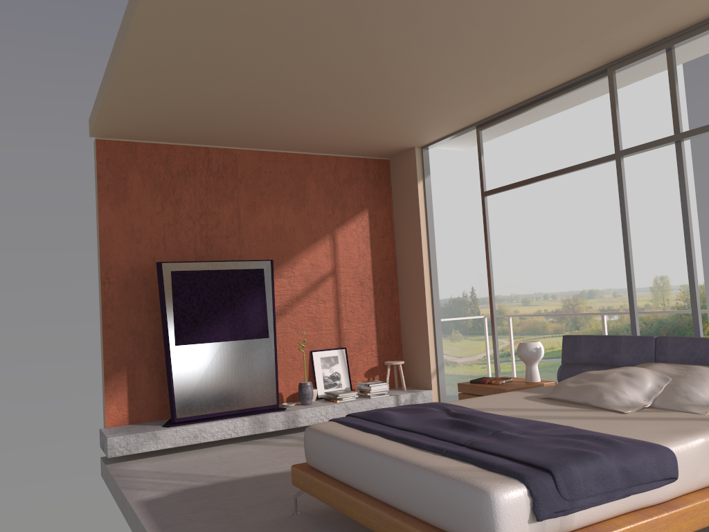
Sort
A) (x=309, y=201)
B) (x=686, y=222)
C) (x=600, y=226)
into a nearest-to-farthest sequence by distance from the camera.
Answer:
(x=686, y=222)
(x=309, y=201)
(x=600, y=226)

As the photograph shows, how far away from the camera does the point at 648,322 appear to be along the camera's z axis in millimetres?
22500

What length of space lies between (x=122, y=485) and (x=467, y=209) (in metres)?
20.5

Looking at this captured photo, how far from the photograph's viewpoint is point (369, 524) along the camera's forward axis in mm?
3070

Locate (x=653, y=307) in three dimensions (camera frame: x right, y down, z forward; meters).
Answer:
(10.94, 1.53, 22.49)

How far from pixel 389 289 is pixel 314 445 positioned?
4.10 meters

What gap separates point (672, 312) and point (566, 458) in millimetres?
3442

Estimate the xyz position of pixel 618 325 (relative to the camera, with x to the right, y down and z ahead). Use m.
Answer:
(9.76, 2.21, 22.69)

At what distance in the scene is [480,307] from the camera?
932 inches

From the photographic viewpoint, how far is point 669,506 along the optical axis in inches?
109

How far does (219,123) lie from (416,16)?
2.63 m

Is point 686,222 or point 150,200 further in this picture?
point 150,200

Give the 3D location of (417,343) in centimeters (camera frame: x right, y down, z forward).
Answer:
(76, 94, 741)

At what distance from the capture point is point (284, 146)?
22.9 feet

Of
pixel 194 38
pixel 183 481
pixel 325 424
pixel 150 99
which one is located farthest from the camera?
pixel 150 99

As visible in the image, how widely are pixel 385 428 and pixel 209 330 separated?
305cm

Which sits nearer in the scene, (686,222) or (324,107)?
(686,222)

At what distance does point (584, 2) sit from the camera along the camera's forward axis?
13.0ft

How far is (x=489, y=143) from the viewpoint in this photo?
23.9 m

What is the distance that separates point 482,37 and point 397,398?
405 cm

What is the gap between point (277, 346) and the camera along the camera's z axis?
6.91 meters

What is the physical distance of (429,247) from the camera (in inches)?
287

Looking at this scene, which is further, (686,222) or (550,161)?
(550,161)
